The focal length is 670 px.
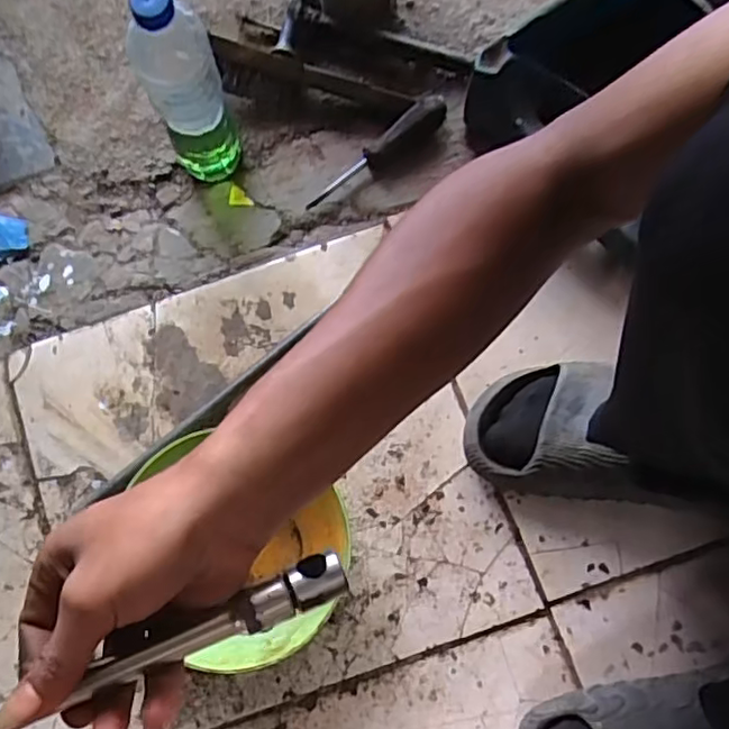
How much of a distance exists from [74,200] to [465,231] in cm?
52.9

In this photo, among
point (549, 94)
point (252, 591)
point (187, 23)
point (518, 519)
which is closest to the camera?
point (252, 591)

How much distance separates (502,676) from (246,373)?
35.5 centimetres

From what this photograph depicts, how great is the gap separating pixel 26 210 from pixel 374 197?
1.208ft

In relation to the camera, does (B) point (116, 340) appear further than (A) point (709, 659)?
Yes

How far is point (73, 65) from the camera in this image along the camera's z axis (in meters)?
0.761

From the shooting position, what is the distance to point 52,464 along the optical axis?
1.995 feet

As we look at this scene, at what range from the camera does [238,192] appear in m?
0.712

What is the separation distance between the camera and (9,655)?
0.551 m

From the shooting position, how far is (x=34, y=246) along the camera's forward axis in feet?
2.262

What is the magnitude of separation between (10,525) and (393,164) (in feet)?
1.674

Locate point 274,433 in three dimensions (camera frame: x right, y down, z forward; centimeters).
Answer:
(-4.0, 3.1, 29.1)

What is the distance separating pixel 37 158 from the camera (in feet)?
2.373

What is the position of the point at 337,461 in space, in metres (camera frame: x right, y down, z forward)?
(-0.013, 0.048, 0.318)

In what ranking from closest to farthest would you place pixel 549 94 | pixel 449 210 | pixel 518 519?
1. pixel 449 210
2. pixel 518 519
3. pixel 549 94

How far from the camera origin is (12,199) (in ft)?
2.318

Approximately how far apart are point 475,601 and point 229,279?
0.390 meters

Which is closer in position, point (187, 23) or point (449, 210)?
point (449, 210)

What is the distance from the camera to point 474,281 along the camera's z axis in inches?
13.47

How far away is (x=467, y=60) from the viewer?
0.734 metres

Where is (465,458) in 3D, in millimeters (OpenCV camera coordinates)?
(90, 88, 607)

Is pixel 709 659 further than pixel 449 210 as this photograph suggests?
Yes

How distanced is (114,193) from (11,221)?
0.361ft
